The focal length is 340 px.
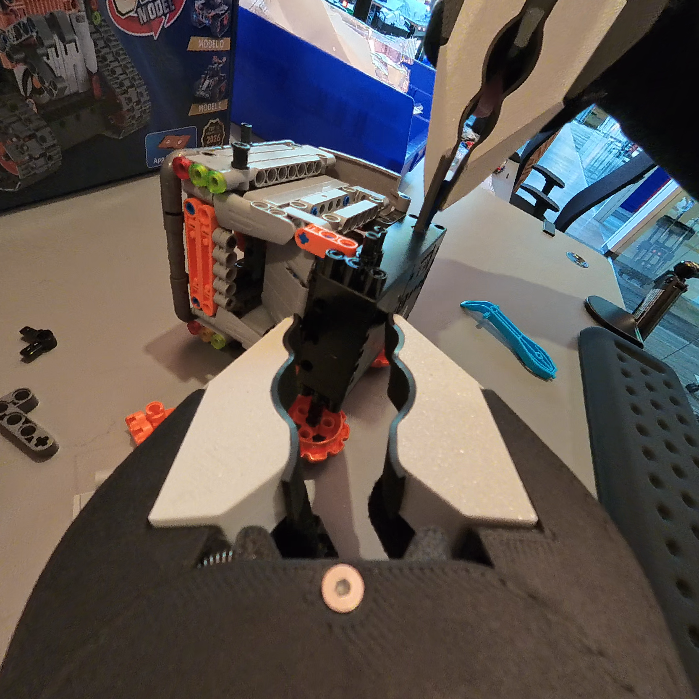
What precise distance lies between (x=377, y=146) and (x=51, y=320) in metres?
0.318

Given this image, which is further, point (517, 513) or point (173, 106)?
point (173, 106)

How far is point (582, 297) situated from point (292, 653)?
1.589 feet

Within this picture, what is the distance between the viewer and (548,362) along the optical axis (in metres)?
0.292

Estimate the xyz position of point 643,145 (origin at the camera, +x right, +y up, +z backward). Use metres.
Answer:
(0.225, 0.156, -0.265)

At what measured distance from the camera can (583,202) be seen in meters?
1.915

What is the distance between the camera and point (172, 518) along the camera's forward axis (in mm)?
61

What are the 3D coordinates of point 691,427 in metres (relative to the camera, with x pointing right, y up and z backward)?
(0.281, -0.065, -0.282)

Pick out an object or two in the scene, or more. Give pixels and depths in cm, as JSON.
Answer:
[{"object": "grey axle", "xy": [430, 204], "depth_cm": 16.9}, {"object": "brick model", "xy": [291, 247], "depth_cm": 13.7}]

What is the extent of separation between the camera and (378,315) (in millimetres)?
127

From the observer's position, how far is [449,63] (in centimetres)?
15.4

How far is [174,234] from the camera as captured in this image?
14.8 centimetres

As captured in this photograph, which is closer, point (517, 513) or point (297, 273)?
point (517, 513)

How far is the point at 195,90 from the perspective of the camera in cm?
27.3

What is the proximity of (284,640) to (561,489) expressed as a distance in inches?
2.23

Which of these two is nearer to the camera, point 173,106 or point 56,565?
point 56,565

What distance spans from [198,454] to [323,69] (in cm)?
37.8

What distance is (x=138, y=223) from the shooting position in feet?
0.798
